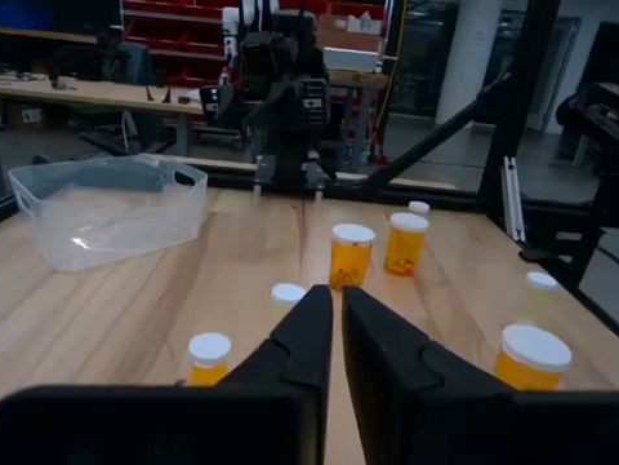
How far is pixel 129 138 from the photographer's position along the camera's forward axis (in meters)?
3.414

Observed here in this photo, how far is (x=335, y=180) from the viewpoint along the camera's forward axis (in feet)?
2.567

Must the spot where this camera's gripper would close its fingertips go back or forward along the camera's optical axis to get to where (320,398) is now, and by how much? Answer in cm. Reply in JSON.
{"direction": "back", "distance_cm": 5.0}

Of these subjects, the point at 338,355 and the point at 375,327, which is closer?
the point at 375,327

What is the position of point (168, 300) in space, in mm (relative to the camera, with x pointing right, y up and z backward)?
(-142, -68, -416)

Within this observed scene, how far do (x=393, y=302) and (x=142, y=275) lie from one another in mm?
278

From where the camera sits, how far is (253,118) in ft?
1.647

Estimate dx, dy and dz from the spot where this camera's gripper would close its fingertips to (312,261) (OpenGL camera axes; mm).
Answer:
(-5, -16, -418)

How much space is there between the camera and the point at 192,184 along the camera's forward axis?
0.599 metres

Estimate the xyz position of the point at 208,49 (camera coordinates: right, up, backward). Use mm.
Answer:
(-914, 1643, -3750)

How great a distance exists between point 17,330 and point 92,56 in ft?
11.364

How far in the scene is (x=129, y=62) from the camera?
10.345 ft

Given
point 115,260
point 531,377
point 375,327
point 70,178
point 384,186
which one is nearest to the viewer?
point 375,327

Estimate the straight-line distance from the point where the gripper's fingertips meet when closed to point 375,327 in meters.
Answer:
0.030

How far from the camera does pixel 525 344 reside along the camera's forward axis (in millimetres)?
296

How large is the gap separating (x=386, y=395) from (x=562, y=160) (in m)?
5.200

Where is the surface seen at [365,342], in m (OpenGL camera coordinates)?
(0.011, -0.021, -0.079)

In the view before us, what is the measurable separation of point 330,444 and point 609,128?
30.13 inches

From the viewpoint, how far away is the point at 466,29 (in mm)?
4408

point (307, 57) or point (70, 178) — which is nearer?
point (70, 178)

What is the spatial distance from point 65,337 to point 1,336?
0.051 metres

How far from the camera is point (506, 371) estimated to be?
0.972 feet

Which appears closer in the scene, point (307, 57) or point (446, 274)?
point (446, 274)

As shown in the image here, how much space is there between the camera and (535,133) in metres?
5.353

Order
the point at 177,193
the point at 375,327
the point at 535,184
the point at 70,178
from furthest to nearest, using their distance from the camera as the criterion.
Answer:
the point at 535,184 > the point at 177,193 > the point at 70,178 > the point at 375,327

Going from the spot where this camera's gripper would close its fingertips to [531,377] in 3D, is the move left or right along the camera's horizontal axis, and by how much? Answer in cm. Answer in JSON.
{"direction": "right", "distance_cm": 14.2}

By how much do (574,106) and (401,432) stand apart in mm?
1006
